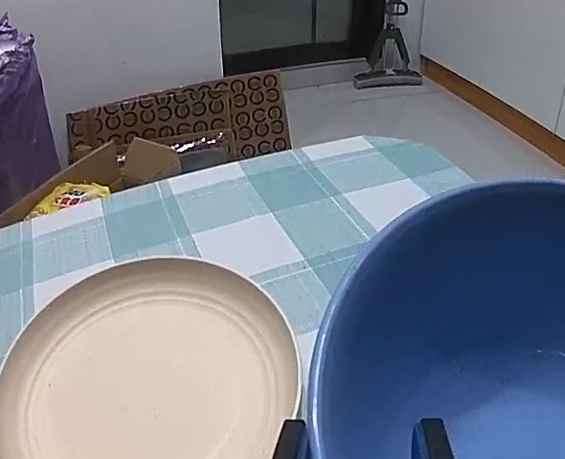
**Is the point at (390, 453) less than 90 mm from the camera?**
No

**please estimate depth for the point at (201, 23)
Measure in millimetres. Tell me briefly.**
Roughly 1101 mm.

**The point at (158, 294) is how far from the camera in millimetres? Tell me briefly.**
That's 362 mm.

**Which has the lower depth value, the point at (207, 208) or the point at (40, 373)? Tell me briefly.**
It's the point at (40, 373).

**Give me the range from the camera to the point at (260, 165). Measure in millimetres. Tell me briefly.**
The camera is 564 mm from the point at (260, 165).

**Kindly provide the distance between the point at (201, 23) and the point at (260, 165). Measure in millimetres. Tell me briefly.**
The distance is about 681 mm.

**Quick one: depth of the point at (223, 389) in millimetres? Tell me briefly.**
Looks like 308 mm.

